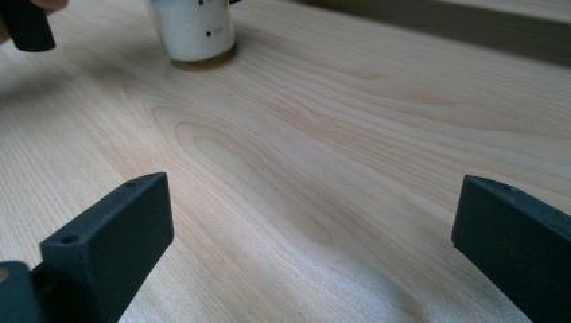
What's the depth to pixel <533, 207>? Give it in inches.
2.9 inches
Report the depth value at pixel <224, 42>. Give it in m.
0.334 metres
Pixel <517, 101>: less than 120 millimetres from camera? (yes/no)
no
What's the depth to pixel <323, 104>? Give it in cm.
27.2 centimetres
